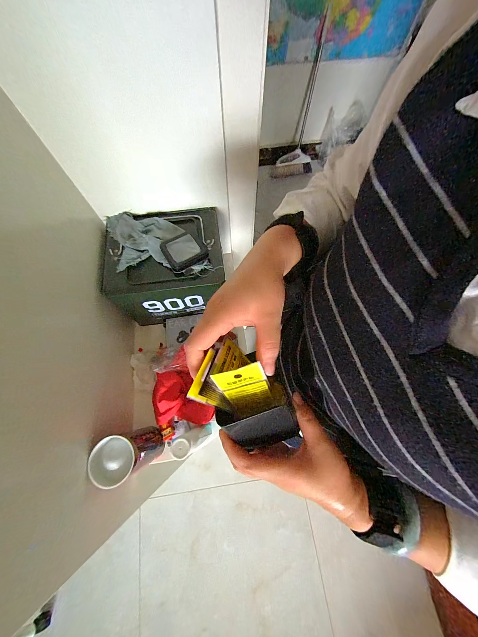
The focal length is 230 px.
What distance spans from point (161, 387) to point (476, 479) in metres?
0.428

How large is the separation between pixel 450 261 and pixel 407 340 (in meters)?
0.056

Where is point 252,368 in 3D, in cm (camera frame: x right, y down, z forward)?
(1.2, 4.3, 19.8)

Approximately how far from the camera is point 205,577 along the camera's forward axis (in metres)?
1.021

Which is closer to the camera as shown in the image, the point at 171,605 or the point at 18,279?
the point at 18,279

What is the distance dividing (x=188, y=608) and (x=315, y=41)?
2.908 meters

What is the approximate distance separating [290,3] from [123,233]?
1.465 meters

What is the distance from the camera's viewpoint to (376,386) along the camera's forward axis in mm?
173

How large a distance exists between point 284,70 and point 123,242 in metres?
1.606

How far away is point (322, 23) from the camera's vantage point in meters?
1.254

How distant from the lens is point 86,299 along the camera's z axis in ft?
1.707

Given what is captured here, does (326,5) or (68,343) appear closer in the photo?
(68,343)

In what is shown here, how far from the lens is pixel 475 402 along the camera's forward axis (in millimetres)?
135

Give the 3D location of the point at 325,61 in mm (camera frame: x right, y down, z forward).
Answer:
(516, -1525, 1354)

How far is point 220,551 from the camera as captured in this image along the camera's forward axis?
1064 mm

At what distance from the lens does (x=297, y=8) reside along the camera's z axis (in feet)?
3.556

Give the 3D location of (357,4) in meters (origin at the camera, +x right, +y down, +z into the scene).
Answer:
(0.616, -1.633, 1.187)

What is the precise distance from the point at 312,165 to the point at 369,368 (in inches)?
81.19

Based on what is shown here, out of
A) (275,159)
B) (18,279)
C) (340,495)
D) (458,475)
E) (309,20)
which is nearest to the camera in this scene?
(458,475)

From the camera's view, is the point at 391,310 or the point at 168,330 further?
the point at 168,330

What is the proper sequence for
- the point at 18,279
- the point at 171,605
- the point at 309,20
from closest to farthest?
1. the point at 18,279
2. the point at 171,605
3. the point at 309,20

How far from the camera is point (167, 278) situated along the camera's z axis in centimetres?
44.0

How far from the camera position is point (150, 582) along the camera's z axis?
3.327 ft
